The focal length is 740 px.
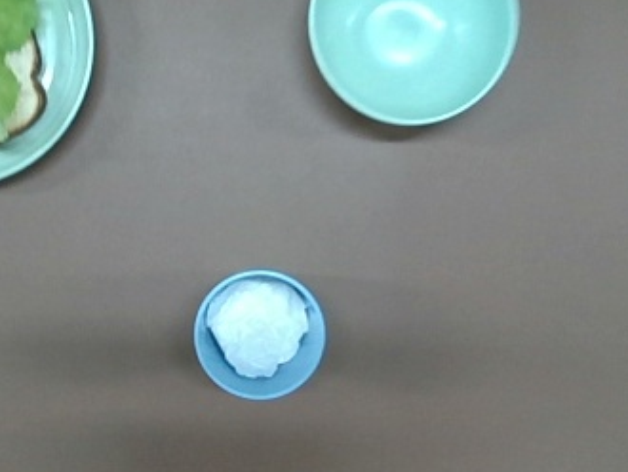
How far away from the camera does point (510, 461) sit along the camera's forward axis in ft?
1.85

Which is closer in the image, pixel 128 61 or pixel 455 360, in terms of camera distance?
pixel 128 61

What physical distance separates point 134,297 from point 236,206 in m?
0.10

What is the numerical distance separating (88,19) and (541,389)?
1.389 ft

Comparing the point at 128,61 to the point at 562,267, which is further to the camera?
the point at 562,267

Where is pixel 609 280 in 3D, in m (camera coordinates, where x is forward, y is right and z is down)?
(0.564, 0.220, 0.034)

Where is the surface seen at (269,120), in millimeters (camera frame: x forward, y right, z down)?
(536, -33, -82)

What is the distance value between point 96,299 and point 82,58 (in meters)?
0.17

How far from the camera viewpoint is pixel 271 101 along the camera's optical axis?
1.755 ft

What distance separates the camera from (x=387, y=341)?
552 millimetres

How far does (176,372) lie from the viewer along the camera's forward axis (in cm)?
53.9

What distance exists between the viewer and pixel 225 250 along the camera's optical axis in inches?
21.19

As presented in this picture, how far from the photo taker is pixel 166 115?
1.734 feet

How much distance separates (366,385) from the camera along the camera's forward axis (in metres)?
0.55

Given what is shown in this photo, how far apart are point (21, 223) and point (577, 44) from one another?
423 mm

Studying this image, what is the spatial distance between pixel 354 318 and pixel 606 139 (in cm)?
22.6

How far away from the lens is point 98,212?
0.53 m

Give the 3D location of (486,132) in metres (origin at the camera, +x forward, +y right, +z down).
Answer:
(0.550, 0.124, -0.075)

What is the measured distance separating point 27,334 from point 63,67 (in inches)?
7.65

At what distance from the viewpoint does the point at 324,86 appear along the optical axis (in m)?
0.54
